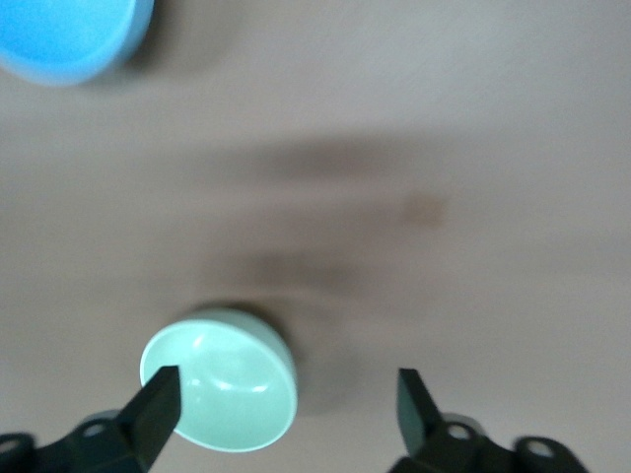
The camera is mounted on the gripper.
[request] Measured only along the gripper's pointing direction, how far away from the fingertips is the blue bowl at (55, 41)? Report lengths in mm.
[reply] 128 millimetres.
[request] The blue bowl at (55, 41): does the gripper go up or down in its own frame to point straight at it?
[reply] Up.
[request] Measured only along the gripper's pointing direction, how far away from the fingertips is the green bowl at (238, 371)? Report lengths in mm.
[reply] 184 millimetres.
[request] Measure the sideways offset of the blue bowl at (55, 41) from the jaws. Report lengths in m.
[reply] Left 0.174 metres.
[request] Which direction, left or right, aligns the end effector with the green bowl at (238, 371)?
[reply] Left.
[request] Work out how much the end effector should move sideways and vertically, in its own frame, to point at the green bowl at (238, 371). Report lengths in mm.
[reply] Left 62 millimetres, then down 87 millimetres.
